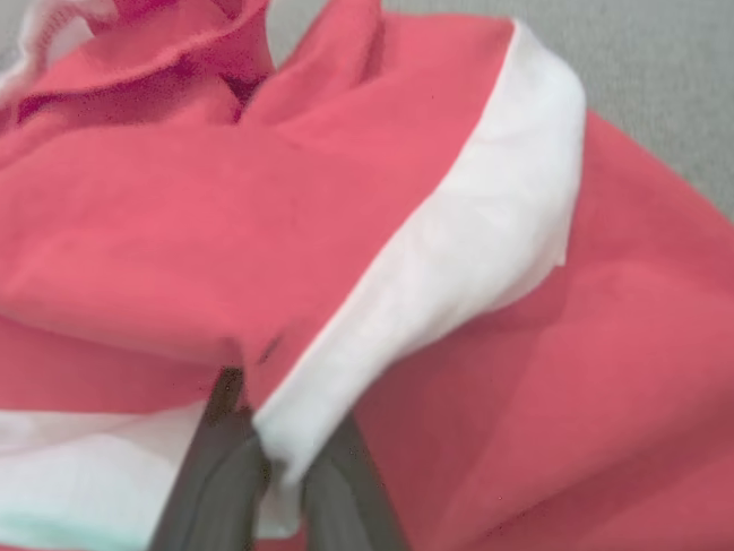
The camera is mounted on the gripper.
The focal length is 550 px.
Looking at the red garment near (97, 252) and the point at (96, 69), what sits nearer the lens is the red garment near (97, 252).
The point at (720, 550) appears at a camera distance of 11.0 cm.
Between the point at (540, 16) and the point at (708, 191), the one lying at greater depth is the point at (540, 16).
